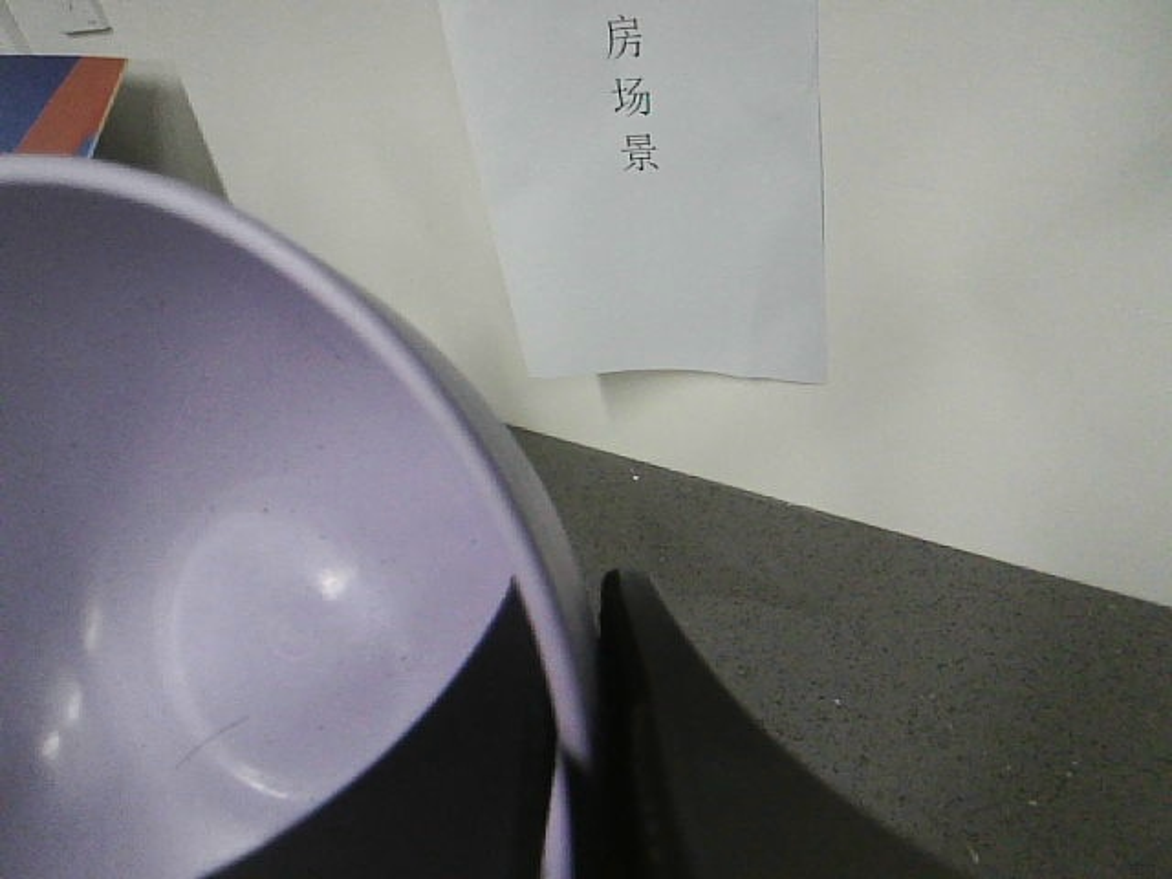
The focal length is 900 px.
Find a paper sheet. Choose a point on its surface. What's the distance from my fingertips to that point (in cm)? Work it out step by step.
Where the fingertips would meet: pixel (586, 636), depth ≈ 12.0 cm
Paper sheet: pixel (645, 132), depth ≈ 51.4 cm
Forward = object depth − fingertip depth = 51.4 − 12.0 = 39.4 cm
Right of the fingertips ≈ 3.4 cm
Down from the fingertips ≈ -18.9 cm
Straight-line distance = √(forward² + right² + down²) = √(39.4² + 3.4² + (-18.9)²) = 43.8 cm
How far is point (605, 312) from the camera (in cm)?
59.7
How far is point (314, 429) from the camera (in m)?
0.155
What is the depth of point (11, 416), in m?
0.152
